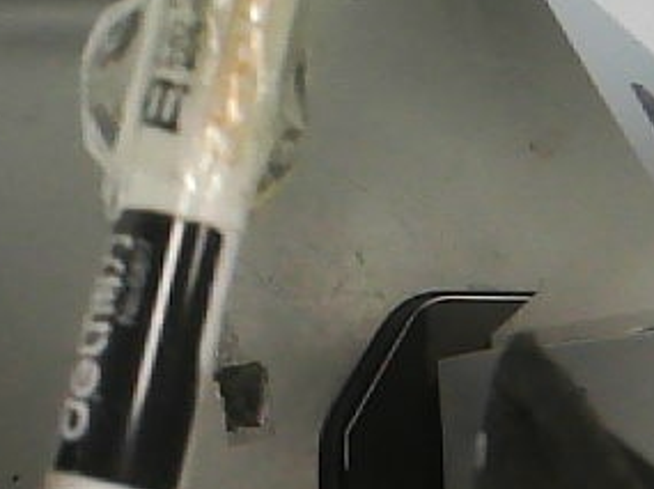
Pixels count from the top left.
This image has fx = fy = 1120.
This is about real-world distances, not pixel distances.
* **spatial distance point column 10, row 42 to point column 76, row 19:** 0.078 m
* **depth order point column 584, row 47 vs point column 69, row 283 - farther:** point column 69, row 283
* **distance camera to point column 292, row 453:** 1.116 m
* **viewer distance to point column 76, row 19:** 1.228 m
